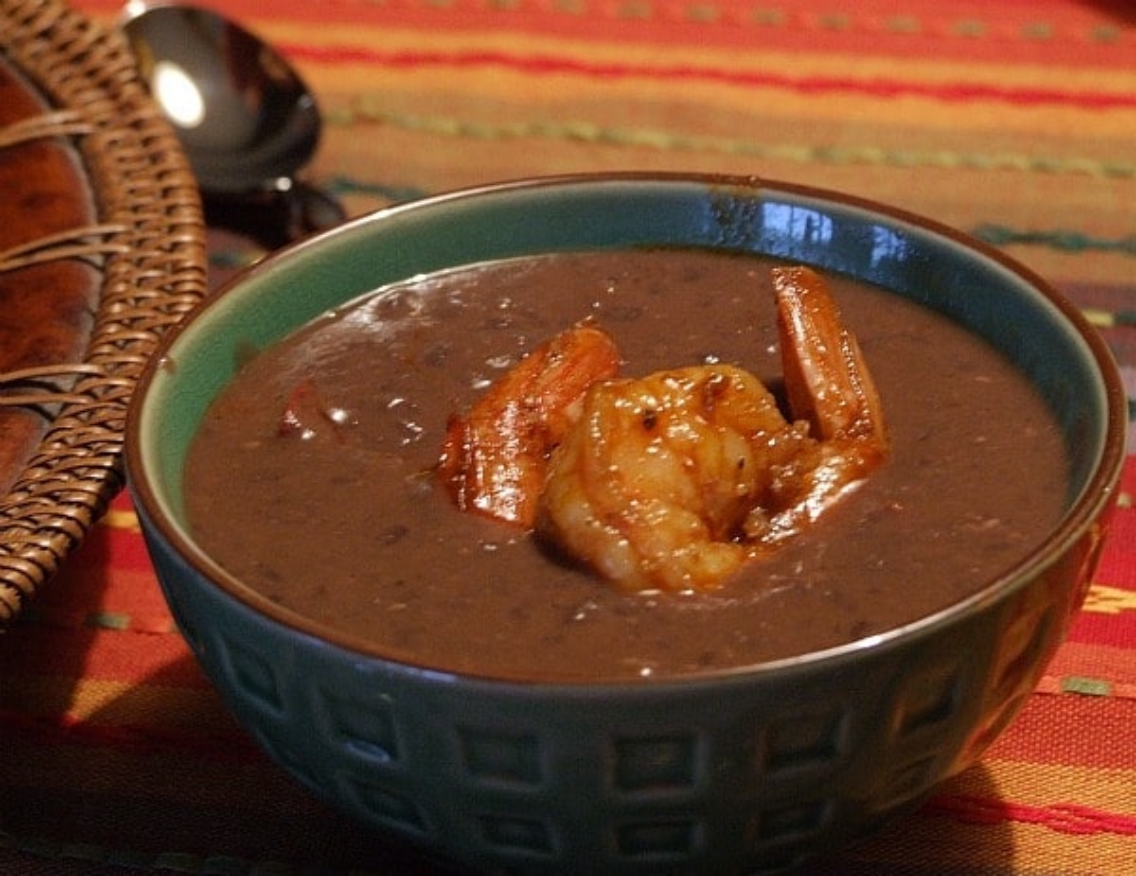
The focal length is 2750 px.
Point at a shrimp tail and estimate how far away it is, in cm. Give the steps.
Pixel: (824, 398)
Endpoints: (813, 271), (834, 504)
Span in pixels = sqrt((834 - 813)^2 + (504 - 271)^2) = 234 px
Real span ≈ 3.6 cm
Distance = focal length * real span / span in pixels = 2750 * 3.6 / 234 = 42.3 cm
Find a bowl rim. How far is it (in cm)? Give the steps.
Pixel: (792, 663)
Endpoints: (125, 458), (1125, 428)
Span in pixels = sqrt((1125 - 125)^2 + (458 - 428)^2) = 1000 px
Real span ≈ 14.2 cm
Distance = focal length * real span / span in pixels = 2750 * 14.2 / 1000 = 39.0 cm
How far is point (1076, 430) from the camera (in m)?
0.423
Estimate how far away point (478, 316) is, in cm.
47.7
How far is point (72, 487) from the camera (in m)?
0.439
